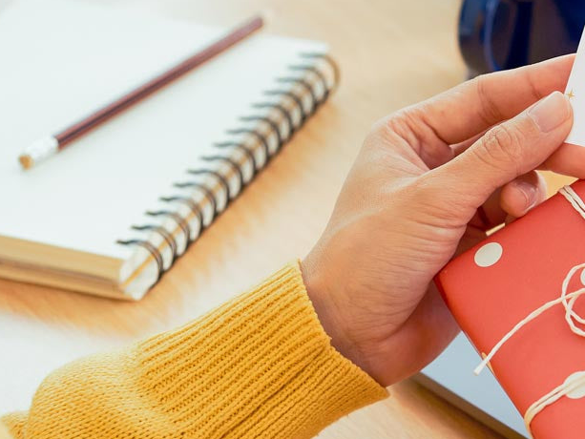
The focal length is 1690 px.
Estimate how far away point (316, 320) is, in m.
0.683
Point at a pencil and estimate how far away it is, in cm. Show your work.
Location: (133, 97)
Opposite edges: (21, 163), (263, 21)
Span in pixels = √((263 − 21)² + (163 − 21)²) = 281 px
Physical span ≈ 14.1 cm
Depth = focal length × physical span ÷ span in pixels = 1690 × 14.1 ÷ 281 = 84.8 cm
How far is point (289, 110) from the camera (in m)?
0.869
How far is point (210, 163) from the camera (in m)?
0.824
